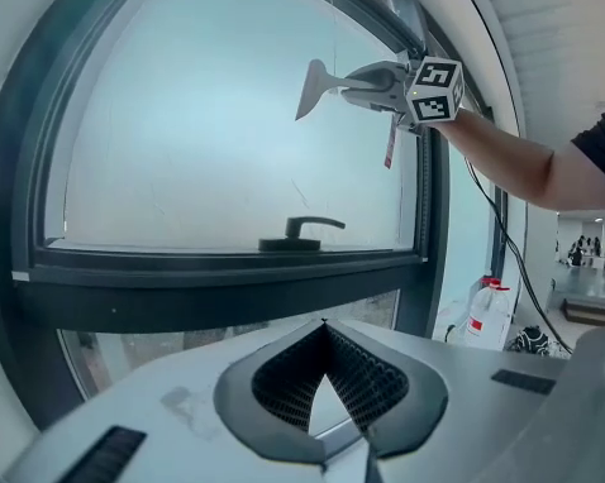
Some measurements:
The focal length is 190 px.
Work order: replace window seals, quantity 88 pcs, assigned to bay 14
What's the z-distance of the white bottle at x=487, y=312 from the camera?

86.8 cm

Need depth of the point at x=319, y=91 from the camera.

27.7 cm

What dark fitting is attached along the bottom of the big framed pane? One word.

Handle

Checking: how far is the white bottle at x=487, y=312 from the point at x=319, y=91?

148.2 cm

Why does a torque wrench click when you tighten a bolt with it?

The click tells you the set torque has been reached, so you stop before overtightening.

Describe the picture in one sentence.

A wrist camera looks over a gripper's dark textured jaws at a dark-framed window, while someone's arm reaches in from the right with another device carrying black-and-white markers.

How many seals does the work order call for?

88 pcs

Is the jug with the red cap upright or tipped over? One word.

Upright

